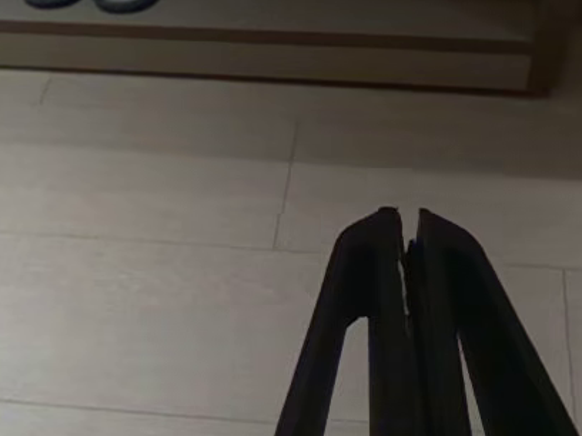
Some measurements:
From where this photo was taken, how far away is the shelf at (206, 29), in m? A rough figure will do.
About 1.07 meters.

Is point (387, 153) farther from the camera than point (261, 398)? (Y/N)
Y

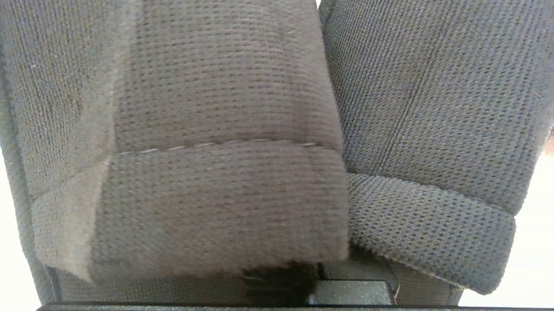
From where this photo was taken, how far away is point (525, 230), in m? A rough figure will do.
About 0.85 meters.

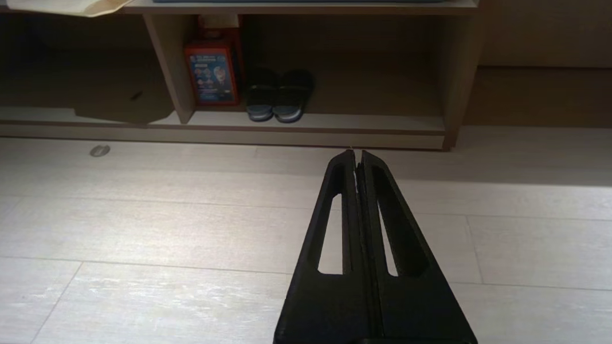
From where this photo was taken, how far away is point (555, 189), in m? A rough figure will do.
About 0.98 meters.

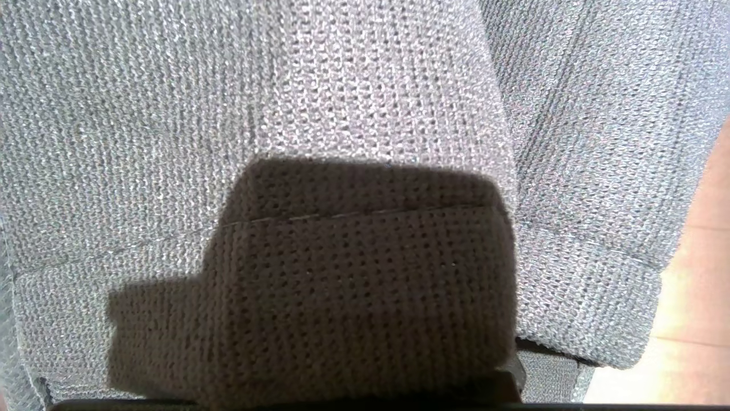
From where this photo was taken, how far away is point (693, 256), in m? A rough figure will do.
About 0.63 meters.

